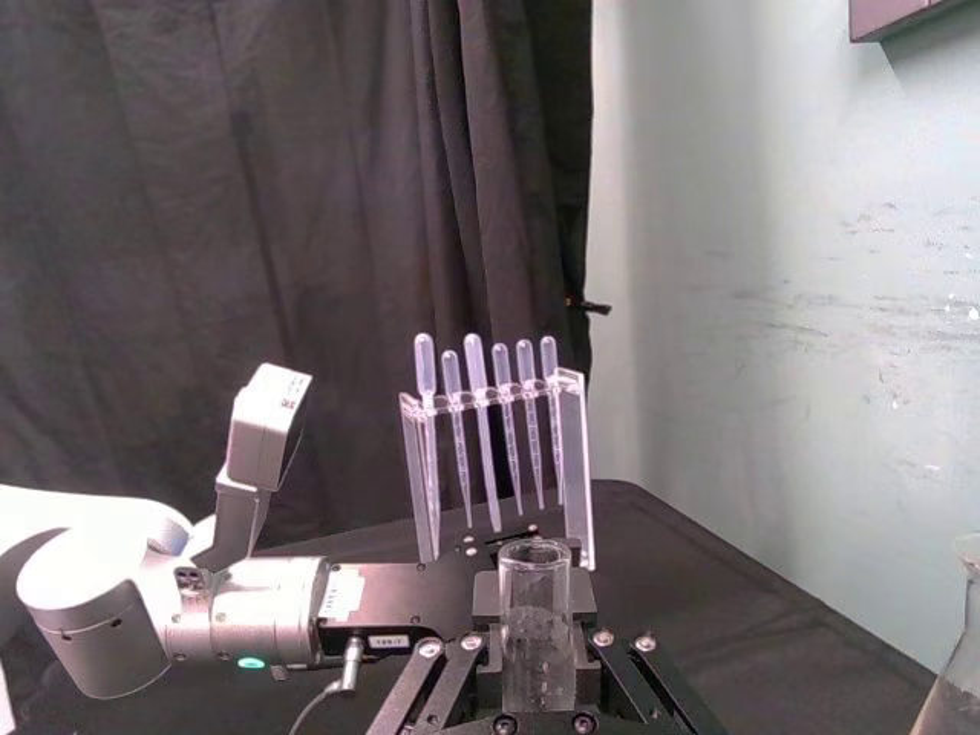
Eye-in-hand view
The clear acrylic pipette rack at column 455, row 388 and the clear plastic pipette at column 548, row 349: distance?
9.5 cm
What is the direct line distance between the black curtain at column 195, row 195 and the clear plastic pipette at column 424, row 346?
81.8 cm
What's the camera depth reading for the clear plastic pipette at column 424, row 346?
49.3 cm
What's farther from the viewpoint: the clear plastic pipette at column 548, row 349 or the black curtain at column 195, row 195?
The black curtain
